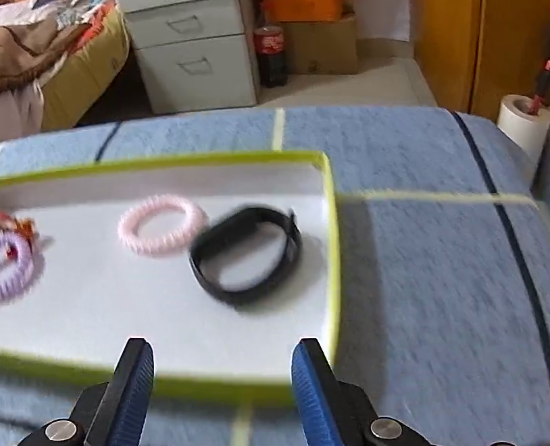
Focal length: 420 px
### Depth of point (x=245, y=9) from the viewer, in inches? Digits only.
47.7

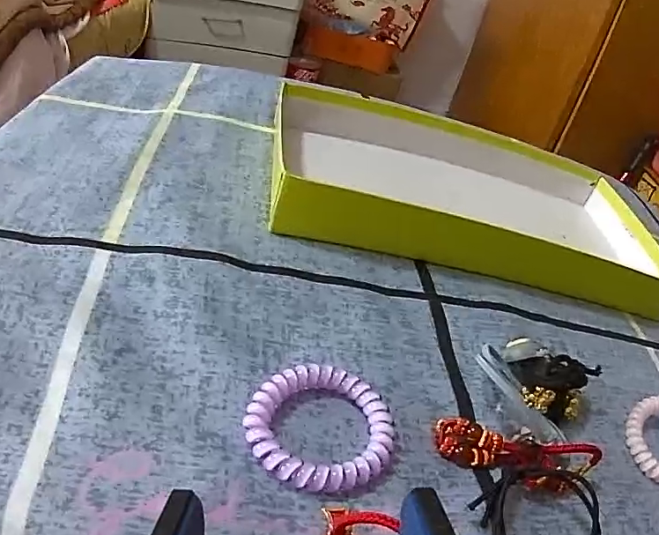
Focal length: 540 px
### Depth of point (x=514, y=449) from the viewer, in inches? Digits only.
7.3

